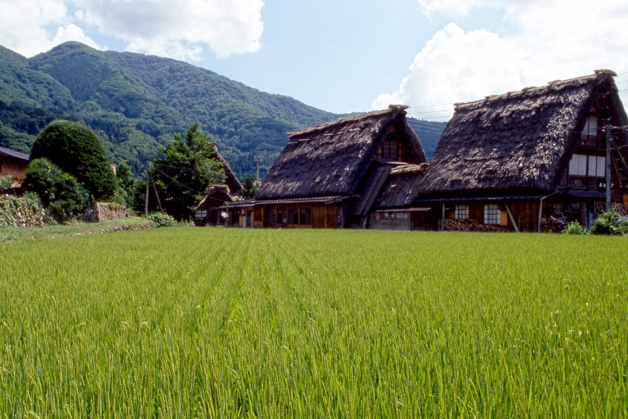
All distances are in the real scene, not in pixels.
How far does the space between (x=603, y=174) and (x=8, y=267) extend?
66.0ft

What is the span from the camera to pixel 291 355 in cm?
155

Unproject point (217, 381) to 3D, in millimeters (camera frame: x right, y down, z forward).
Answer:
(-300, 535, 1291)

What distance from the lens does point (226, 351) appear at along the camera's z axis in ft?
5.41

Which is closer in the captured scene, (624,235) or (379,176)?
(624,235)

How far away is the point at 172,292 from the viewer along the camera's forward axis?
10.1ft

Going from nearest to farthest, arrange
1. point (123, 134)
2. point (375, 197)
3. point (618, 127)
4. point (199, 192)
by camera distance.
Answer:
1. point (618, 127)
2. point (375, 197)
3. point (199, 192)
4. point (123, 134)

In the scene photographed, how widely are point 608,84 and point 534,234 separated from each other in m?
9.02

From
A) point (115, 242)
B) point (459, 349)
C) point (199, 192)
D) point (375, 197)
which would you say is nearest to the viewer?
point (459, 349)

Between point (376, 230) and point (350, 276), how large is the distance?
503 inches

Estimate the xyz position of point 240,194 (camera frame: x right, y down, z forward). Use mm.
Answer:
(-6068, -1269, 34500)

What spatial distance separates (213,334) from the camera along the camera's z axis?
6.04 feet

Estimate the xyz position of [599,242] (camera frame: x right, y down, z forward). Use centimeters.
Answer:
(564, 66, 820)

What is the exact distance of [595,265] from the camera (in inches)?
180

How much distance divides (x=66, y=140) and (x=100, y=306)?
56.9ft

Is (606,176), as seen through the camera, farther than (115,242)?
Yes

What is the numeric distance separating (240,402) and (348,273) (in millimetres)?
2810

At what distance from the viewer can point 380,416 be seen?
1151 mm

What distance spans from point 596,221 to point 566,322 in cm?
1321

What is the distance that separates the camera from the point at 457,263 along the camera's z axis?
4.87m

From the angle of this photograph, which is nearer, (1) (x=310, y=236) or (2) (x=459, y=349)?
(2) (x=459, y=349)

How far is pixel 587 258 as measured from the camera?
17.4ft

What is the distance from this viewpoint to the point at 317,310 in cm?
246
